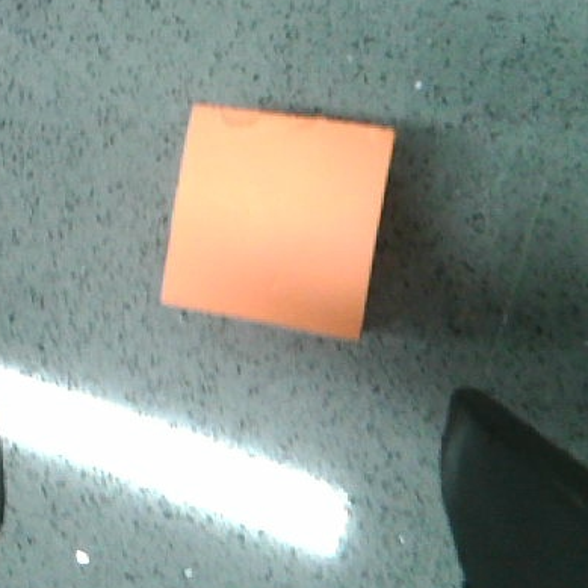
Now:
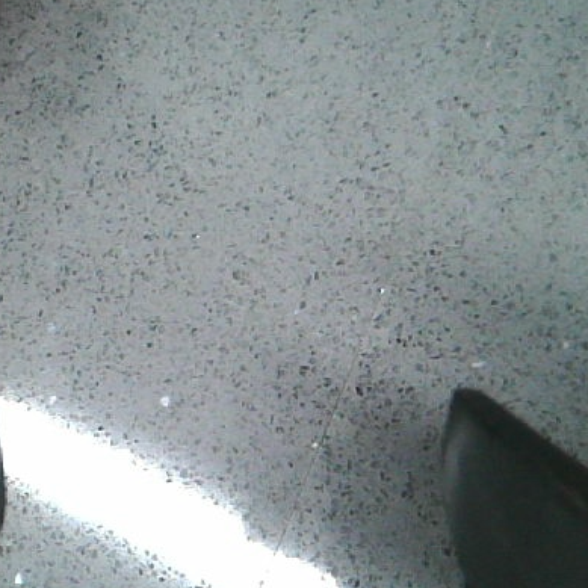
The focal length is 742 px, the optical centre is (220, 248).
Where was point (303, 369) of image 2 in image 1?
out of view
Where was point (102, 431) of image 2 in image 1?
out of view
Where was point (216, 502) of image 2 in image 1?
out of view
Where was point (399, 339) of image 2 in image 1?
out of view
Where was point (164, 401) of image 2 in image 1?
out of view
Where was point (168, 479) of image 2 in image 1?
out of view
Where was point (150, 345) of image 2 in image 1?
out of view
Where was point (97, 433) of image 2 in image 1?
out of view
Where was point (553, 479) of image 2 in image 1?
on the gripper
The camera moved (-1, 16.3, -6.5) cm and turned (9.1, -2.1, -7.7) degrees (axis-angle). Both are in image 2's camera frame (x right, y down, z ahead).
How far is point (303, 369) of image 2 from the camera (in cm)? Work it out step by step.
In image 1: out of view, so can't triangulate
Depth ≈ 28.8 cm
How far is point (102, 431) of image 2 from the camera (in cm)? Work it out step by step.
In image 1: out of view, so can't triangulate
Depth ≈ 29.7 cm
